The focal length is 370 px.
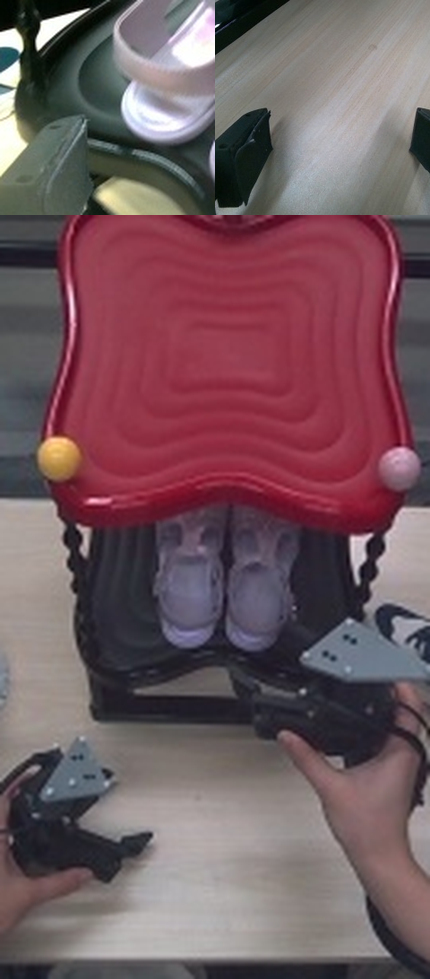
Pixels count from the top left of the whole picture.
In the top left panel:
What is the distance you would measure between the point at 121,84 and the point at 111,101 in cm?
1.5

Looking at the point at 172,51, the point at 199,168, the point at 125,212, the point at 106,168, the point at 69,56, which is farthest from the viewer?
the point at 125,212

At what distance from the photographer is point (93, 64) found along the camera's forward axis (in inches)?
10.04

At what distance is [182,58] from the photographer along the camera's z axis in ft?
0.707

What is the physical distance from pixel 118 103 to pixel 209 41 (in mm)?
67

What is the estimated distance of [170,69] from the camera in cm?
16.1

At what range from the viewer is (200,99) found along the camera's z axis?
0.178 metres

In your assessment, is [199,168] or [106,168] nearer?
[199,168]

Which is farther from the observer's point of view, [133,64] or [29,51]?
[29,51]

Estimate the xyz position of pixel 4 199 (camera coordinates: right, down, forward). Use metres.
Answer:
(-0.019, 0.017, 0.072)

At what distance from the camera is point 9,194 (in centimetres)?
7.2

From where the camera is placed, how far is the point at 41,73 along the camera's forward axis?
0.800ft

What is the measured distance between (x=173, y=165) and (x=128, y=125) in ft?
0.114

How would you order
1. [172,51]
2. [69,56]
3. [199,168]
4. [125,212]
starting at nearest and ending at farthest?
[199,168]
[172,51]
[69,56]
[125,212]

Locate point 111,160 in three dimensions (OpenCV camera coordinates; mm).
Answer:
(3, 28, 191)

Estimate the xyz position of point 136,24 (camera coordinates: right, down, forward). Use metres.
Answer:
(0.017, -0.046, 0.201)

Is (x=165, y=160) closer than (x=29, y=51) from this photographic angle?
Yes

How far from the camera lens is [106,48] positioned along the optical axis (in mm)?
263

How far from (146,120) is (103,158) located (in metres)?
0.031

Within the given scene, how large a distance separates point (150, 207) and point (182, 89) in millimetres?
156

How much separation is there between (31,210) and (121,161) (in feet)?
0.395

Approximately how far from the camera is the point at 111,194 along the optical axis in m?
0.305

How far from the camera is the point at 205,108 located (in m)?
0.176
